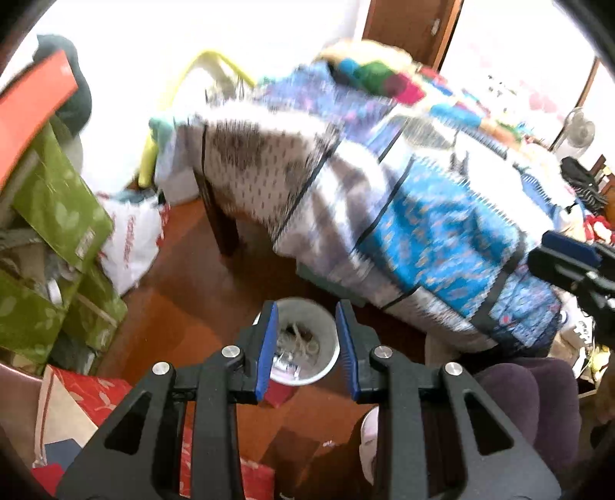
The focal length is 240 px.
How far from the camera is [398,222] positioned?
332 mm

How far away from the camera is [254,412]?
0.508 meters

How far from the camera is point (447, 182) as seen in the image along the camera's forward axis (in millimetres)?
344

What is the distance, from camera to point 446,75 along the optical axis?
1437 mm

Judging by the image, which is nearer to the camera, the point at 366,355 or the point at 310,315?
the point at 366,355

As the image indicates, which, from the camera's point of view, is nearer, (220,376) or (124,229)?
(220,376)

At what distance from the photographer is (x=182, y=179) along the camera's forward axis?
0.434m

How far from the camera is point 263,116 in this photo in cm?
32.9

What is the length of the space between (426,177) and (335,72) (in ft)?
1.976

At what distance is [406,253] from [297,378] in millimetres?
428

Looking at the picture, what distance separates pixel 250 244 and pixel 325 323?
1.317 feet

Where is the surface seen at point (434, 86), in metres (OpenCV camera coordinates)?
(0.495, -0.636, 0.668)

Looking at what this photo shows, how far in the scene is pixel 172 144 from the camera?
352mm

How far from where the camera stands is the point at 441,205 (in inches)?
12.48

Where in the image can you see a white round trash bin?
[308,379]

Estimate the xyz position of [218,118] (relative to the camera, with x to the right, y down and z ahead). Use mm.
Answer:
(-146, -212, 326)

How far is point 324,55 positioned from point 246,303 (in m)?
0.899

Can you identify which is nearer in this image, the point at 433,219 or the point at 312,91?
the point at 433,219
